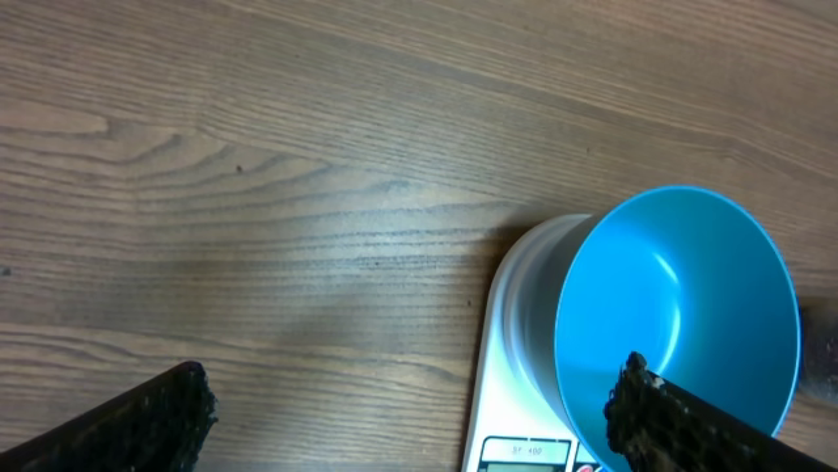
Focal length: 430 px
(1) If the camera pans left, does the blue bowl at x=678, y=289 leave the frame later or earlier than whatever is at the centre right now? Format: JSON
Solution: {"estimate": "earlier"}
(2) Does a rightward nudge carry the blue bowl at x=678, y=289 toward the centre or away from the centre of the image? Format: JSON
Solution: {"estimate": "away from the centre"}
